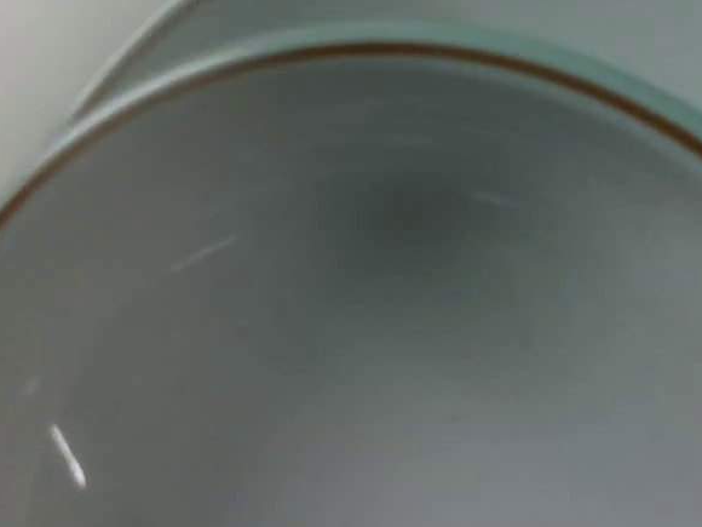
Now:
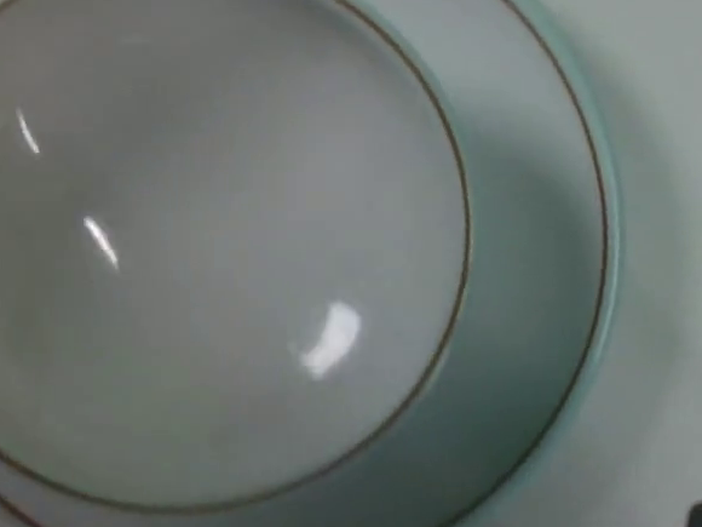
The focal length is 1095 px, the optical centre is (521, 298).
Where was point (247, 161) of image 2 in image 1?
[529, 401]
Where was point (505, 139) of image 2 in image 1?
out of view
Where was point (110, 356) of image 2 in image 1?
out of view
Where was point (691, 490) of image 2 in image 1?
out of view
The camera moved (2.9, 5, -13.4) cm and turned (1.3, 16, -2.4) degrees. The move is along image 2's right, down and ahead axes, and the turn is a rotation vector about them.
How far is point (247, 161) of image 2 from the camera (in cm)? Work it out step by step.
Same point in image 1: (529, 401)
Lens distortion: small
Corrected for the turn = (529, 401) rotated by (-1.3, -16, 2.4) degrees = (210, 424)
Shift in y = 424 - 161 = 263 px
Pixels from centre = 424 - 298 = 126 px
Depth = (focal length × move down - pixels from centre × move ahead) / shift = (1095 × 5 - 126 × (-13.4)) / 263 = (5475 - (-1688.4)) / 263 = 7163.4 / 263 = 27.2 cm
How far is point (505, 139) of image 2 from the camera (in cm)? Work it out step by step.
Same point in image 1: out of view, so can't triangulate
Depth ≈ 28.4 cm
